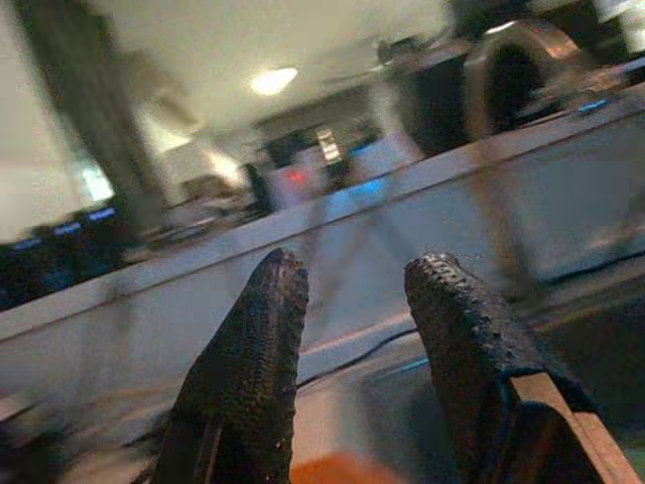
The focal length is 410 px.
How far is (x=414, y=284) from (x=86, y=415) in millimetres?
649

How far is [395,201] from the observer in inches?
22.51

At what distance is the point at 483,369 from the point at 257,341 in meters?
0.037

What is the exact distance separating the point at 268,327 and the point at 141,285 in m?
0.544

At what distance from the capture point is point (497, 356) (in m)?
0.063

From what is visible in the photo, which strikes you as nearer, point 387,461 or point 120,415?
point 387,461

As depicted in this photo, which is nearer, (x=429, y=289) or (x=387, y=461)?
(x=429, y=289)

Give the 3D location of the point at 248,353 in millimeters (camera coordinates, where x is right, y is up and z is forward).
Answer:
(-13, -18, 68)

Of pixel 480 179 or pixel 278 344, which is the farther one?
pixel 480 179

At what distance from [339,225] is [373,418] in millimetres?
255

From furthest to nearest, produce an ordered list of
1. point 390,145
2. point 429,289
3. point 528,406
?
point 390,145
point 429,289
point 528,406

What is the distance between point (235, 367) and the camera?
6.6cm

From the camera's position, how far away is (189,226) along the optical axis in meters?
0.518

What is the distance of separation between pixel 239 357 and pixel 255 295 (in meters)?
0.016

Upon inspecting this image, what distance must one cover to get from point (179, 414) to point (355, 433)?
39.3 cm

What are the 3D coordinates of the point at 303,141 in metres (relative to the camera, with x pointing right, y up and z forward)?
(-0.033, 0.151, 0.603)

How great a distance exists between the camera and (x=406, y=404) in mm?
437

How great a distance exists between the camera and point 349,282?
1.921 ft

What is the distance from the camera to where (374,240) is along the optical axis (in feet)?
1.901

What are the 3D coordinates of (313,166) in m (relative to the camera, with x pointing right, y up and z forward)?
(-0.017, 0.106, 0.564)

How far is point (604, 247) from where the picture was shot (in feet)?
1.932

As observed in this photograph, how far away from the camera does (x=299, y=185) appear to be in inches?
23.58

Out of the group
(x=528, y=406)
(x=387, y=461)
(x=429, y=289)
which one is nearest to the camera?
(x=528, y=406)
